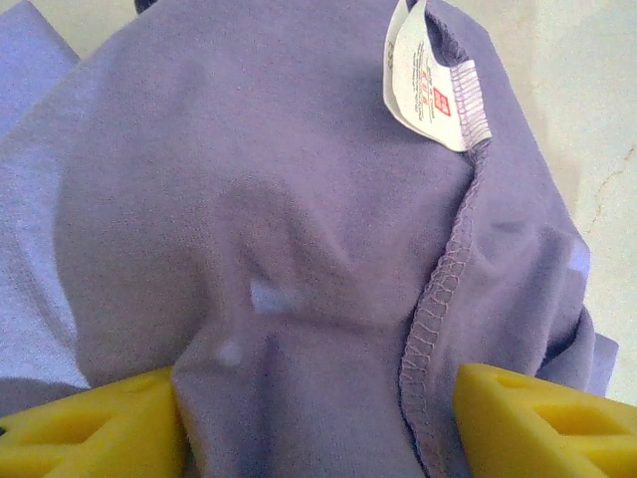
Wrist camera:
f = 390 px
is the camera less than 0.14 m away from pixel (456, 405)
Return a boolean.
True
does the camera sit more than 0.057 m from pixel (103, 118)
Return a boolean.
True
Tell me the distance from the viewpoint to the white label at (428, 84).
Roughly 0.100 m.
What distance is pixel (353, 245) from the camera at?
Roughly 0.097 m.
Looking at this photo, what's the depth of pixel (166, 382)?
Roughly 0.080 m.
How far from the white label at (428, 84) is pixel (344, 306)?
Roughly 0.060 m.
Compute the depth of pixel (318, 432) in camera coordinates.
Roughly 0.083 m.
